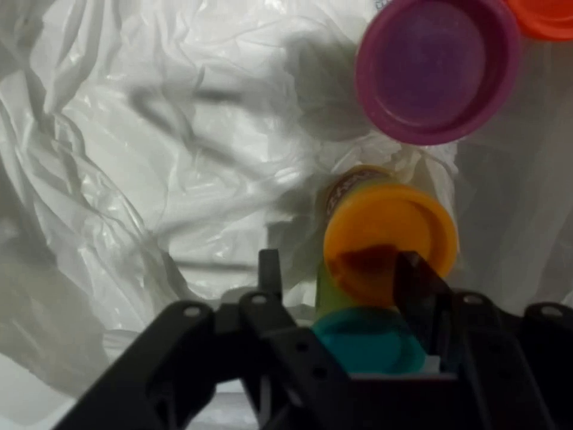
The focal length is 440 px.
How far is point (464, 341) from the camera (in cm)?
9.8
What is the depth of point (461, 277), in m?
0.219
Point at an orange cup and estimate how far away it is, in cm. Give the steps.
Location: (389, 220)
Edges: (324, 264), (436, 200)
Size in the image = sqrt((436 - 324)**2 + (264 - 200)**2) = 129 px
True size ~ 4.8 cm
Distance from the camera = focal length * true size / size in the image = 440 * 4.8 / 129 = 16.4 cm
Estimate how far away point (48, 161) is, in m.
0.191
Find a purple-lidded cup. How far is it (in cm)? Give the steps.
Location: (439, 48)
Edges: (355, 72), (516, 72)
Size in the image = 516 - 355 = 161 px
True size ~ 5.1 cm
Distance from the camera = focal length * true size / size in the image = 440 * 5.1 / 161 = 13.9 cm
